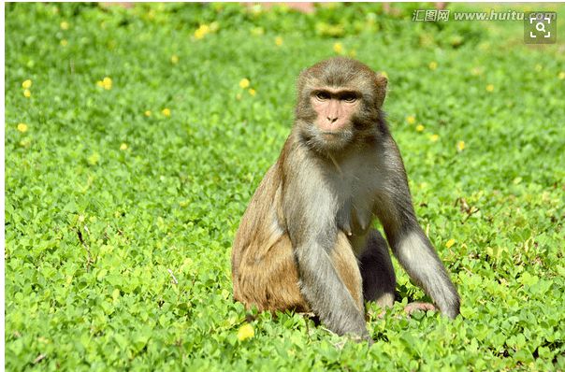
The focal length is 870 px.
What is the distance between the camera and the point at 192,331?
5.23 meters

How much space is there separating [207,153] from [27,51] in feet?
11.2

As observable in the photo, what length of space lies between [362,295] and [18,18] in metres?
8.15

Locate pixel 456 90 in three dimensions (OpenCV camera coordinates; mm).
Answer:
(2300, -1264, 11477)

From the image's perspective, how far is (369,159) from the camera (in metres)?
5.82

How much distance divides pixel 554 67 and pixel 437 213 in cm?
588

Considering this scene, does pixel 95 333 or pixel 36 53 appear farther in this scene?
pixel 36 53

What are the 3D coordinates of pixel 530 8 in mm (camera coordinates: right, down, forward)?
(4588, -3275, 16078)

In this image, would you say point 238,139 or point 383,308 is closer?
point 383,308

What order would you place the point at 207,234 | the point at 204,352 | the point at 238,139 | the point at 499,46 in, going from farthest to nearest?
the point at 499,46, the point at 238,139, the point at 207,234, the point at 204,352

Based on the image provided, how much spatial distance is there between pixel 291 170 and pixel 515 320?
68.5 inches

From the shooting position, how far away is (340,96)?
558 centimetres

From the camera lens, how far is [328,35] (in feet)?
48.7

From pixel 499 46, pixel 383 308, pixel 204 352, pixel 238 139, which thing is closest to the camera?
pixel 204 352

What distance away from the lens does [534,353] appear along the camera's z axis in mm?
5391

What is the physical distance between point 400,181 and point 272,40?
27.5 ft

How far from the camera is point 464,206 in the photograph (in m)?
8.12

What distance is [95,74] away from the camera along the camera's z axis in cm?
1055

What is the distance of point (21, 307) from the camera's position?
17.8ft

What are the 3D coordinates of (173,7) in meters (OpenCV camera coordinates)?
(-1.80, -2.96, 14.38)

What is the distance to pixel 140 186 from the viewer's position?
7.81m

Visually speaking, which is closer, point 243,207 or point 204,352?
point 204,352

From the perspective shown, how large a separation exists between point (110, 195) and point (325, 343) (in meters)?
3.04
